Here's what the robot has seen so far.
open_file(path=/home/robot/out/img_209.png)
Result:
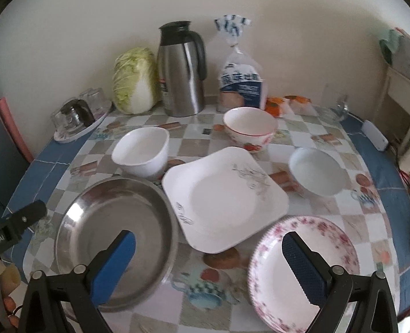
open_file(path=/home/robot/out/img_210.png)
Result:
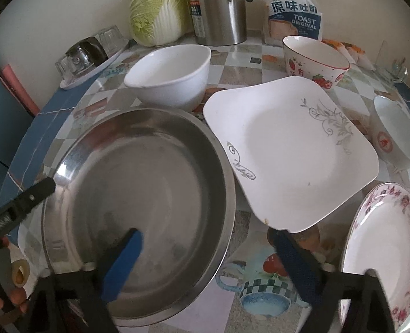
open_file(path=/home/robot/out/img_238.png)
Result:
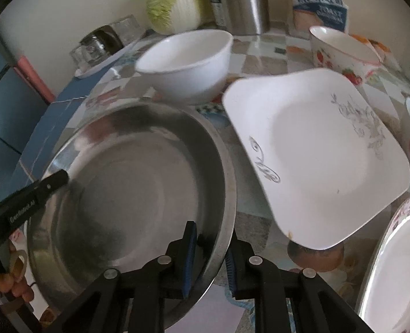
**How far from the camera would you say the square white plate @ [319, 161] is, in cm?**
It's about 13.5 cm away.

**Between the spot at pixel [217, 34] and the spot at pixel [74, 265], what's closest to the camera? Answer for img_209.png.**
Closer: the spot at pixel [74, 265]

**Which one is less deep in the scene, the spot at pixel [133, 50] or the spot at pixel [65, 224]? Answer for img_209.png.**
It looks like the spot at pixel [65, 224] is nearer.

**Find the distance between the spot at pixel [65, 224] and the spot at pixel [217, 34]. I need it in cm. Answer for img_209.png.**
I'd say 63.1 cm.

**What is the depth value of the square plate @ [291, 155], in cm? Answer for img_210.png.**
17.1 cm.

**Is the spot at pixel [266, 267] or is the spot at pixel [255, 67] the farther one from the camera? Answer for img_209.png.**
The spot at pixel [255, 67] is further.

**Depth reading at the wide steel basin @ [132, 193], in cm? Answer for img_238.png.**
It's roughly 15.2 cm from the lens.

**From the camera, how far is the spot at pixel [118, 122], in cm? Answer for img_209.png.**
The depth is 51.3 cm.

